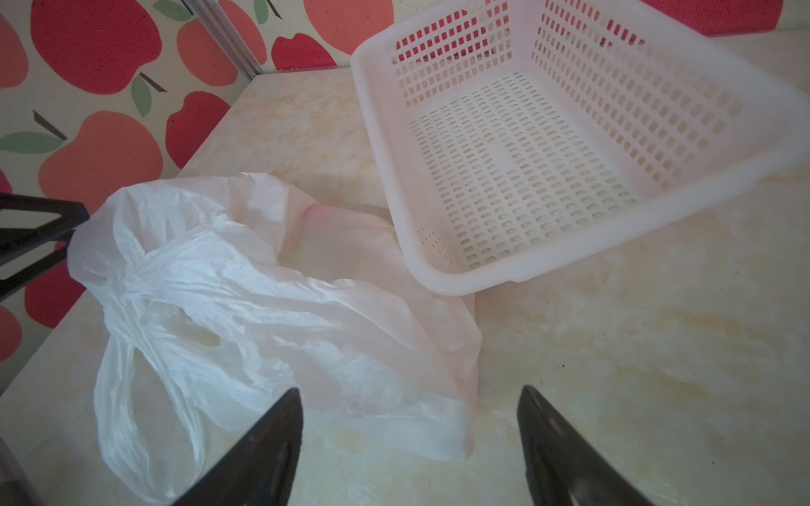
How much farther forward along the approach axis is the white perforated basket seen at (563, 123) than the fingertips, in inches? 11.9 in
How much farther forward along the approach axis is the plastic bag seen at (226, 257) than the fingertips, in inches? 4.0 in
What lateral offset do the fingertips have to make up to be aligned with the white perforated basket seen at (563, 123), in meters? right by 0.191 m
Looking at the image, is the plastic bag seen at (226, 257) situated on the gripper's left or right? left
